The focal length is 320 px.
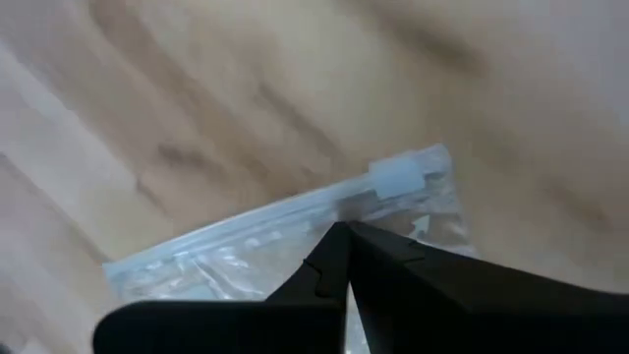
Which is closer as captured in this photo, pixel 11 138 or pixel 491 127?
pixel 491 127

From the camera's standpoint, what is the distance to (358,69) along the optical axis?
91mm

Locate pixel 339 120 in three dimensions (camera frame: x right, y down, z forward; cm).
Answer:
(0.7, -1.8, 9.7)

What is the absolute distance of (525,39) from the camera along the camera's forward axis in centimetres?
7.7

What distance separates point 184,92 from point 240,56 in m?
0.025

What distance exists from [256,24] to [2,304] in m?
0.225

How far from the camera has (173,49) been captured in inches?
4.16

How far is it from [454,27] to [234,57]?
2.53 inches

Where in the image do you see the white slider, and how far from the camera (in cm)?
[399,177], 9.7 cm

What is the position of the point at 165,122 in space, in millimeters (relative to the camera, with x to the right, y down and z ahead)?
(-55, -21, 116)

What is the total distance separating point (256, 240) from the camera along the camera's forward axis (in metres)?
0.119

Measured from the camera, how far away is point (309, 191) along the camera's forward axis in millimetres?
107

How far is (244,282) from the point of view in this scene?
126 mm

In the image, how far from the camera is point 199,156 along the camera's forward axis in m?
0.116

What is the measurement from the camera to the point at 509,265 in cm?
9.5

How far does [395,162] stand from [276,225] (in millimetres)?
48

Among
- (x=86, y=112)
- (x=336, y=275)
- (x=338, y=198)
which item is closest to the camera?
(x=336, y=275)

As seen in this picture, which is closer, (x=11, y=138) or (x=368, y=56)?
(x=368, y=56)
